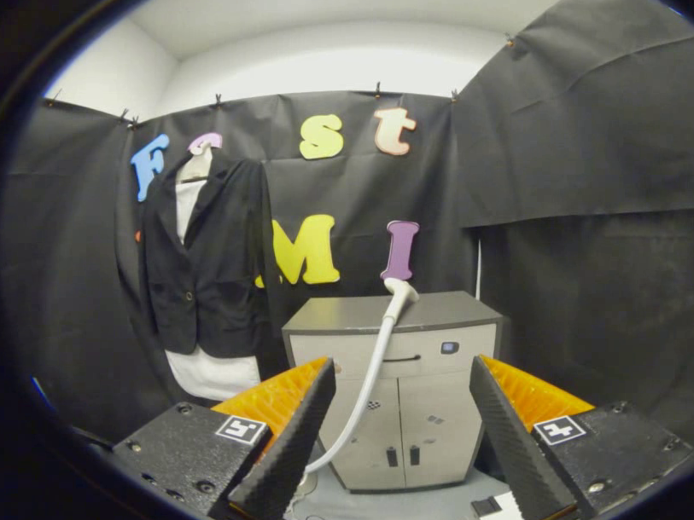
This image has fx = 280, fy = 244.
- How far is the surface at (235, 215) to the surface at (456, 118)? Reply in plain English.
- The estimated distance from the surface at (456, 118) to the surface at (235, 215) is 1.016 metres.
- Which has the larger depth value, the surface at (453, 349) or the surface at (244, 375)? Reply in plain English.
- Looking at the surface at (453, 349) and the surface at (244, 375), the one further back is the surface at (244, 375).
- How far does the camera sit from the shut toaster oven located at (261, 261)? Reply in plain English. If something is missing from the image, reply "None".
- None
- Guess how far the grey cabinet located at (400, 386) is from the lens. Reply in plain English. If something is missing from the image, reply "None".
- The distance from the camera to the grey cabinet located at (400, 386) is 0.590 metres.
